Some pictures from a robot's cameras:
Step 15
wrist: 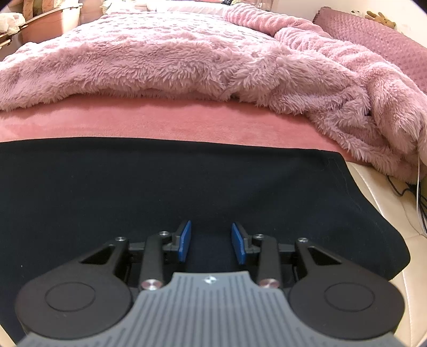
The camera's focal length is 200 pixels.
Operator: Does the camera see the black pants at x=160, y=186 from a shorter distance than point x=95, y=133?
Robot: yes
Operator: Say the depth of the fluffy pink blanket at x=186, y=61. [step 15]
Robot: 0.246m
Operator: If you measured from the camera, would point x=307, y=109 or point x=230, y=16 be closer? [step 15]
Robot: point x=307, y=109
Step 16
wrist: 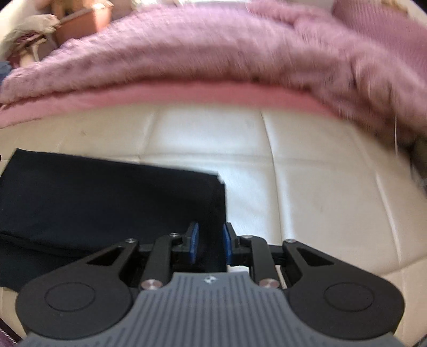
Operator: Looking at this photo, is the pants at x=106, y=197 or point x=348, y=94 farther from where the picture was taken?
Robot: point x=348, y=94
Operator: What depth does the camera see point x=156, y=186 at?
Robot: 0.221m
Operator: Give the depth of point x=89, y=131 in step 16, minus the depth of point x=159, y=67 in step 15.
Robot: 0.100m
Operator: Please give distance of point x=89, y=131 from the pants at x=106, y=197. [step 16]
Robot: 0.209m
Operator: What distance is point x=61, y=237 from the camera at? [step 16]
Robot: 0.199m
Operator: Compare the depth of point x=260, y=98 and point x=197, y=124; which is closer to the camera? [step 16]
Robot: point x=197, y=124
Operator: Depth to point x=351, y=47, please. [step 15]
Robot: 0.286m
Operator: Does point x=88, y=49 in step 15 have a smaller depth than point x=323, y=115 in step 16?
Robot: yes
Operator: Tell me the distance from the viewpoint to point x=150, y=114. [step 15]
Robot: 0.262m
